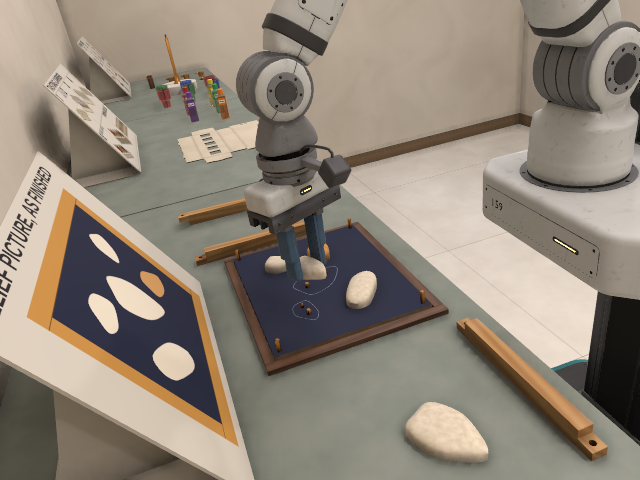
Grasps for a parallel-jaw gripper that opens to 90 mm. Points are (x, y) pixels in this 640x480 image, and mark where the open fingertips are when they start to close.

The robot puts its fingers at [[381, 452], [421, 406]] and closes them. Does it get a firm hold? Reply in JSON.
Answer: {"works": false, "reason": "slips"}

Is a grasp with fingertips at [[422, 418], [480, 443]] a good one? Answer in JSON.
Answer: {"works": false, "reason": "too_narrow"}

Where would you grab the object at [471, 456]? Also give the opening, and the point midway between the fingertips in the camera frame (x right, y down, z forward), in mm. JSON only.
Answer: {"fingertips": [[432, 465], [464, 410]], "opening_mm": 77, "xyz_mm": [128, 195, 514]}

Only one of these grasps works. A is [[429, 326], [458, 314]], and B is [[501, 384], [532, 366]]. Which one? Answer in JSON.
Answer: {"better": "B", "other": "misses"}

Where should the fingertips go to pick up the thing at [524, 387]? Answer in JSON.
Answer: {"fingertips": [[482, 375], [559, 381]]}

